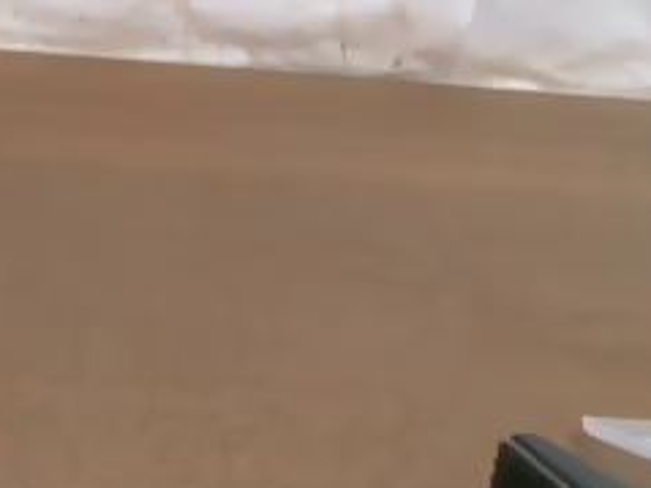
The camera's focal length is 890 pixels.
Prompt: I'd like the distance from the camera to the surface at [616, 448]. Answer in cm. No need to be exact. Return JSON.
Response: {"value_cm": 38}

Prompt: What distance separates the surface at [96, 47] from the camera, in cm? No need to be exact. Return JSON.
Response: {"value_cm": 59}

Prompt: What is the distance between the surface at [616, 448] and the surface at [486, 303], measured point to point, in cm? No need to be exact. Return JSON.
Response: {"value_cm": 9}

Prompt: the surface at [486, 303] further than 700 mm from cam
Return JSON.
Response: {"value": false}

